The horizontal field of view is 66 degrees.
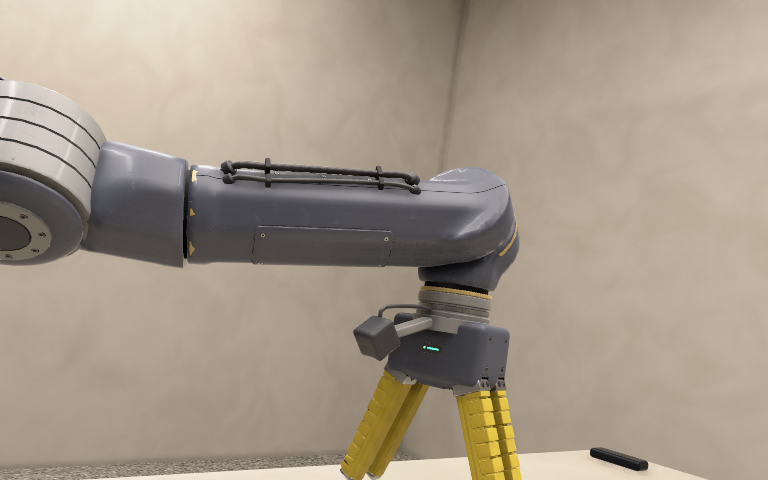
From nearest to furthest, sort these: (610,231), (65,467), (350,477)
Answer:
(350,477), (65,467), (610,231)

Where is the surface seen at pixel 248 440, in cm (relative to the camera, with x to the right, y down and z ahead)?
(-85.5, 126.5, 372.0)

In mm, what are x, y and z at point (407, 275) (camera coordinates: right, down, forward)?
(182, 275, 4566)

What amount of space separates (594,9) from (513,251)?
3980 millimetres

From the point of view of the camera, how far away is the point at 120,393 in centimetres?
323.4

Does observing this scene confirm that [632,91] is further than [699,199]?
Yes

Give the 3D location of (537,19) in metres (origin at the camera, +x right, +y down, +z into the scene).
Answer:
(1.121, -1.611, 4.308)

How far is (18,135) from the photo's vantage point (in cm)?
36.4

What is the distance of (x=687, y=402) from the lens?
3030 mm

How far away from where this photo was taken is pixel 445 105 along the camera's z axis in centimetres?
482.4

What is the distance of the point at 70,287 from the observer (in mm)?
3076

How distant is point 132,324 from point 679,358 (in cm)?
295.8

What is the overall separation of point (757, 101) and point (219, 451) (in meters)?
3.597

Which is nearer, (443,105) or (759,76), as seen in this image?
(759,76)

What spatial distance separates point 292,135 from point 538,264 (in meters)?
1.838

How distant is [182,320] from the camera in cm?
345.1

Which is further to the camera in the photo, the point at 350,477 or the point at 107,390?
the point at 107,390

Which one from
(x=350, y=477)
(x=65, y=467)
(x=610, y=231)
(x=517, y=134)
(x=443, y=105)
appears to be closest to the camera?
(x=350, y=477)

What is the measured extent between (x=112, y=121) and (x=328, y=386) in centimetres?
218.1

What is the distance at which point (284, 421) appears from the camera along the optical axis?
3.883m

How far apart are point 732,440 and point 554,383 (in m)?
1.014

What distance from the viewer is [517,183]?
415.8 cm

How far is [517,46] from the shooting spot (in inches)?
173.55
